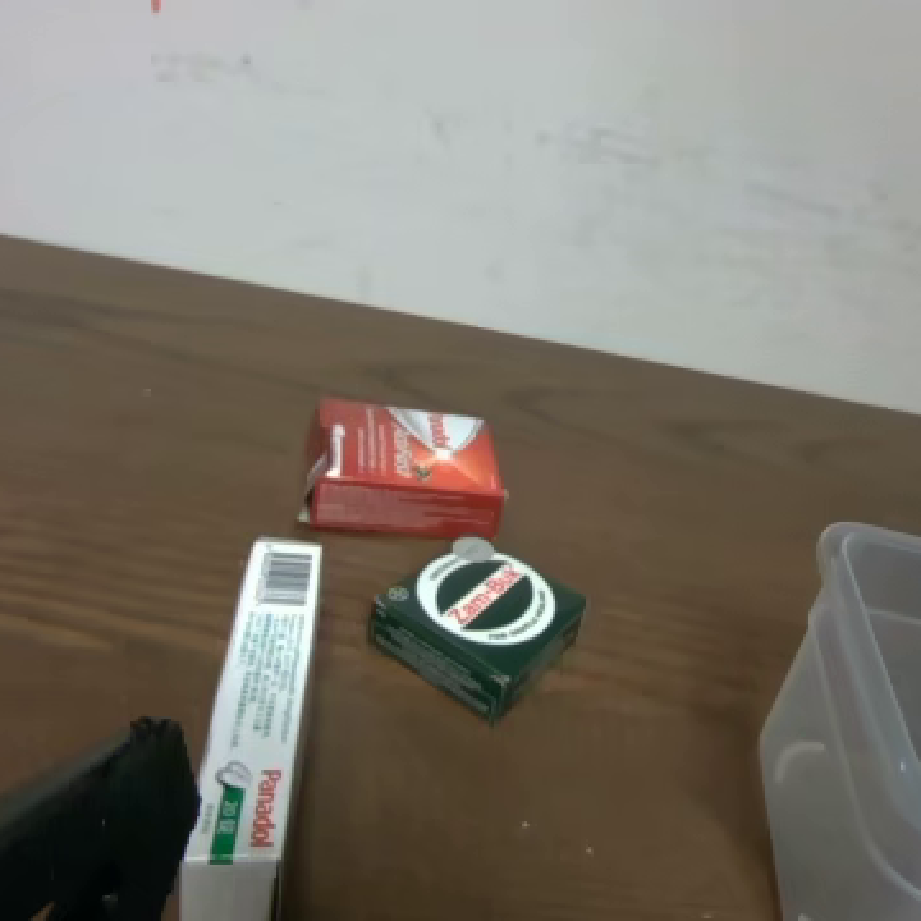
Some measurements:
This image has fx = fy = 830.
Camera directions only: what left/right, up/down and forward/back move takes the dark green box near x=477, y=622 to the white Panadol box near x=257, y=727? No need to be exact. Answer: Left: 50 mm, down: 11 mm, back: 93 mm
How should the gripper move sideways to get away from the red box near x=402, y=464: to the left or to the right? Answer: Right
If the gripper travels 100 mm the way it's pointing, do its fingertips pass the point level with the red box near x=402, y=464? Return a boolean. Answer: False
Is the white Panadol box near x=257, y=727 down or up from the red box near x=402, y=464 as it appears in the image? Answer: Down
